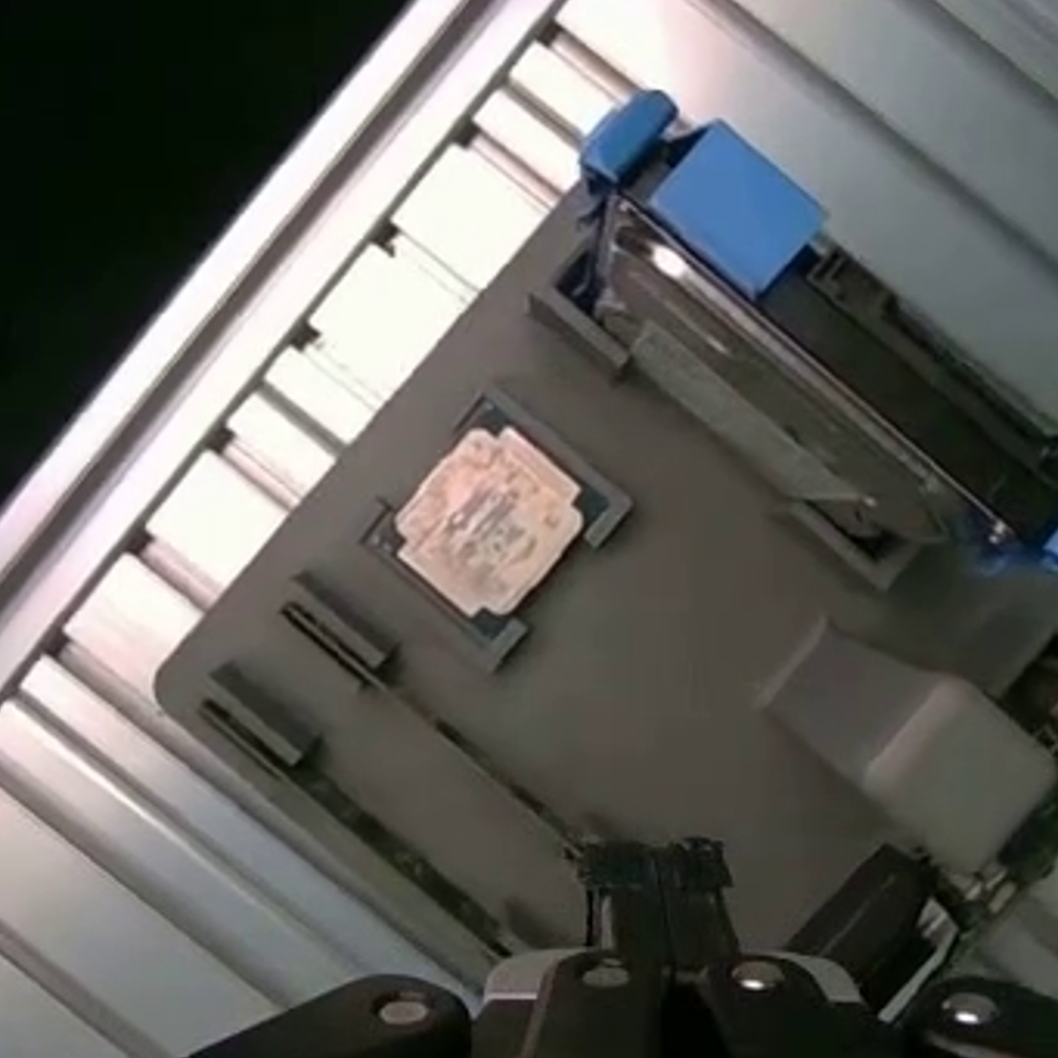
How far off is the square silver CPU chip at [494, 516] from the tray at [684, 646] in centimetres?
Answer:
6.9
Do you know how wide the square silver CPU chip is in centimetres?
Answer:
4.4
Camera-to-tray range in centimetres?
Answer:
36.2
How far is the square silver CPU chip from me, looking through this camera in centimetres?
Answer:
34.8
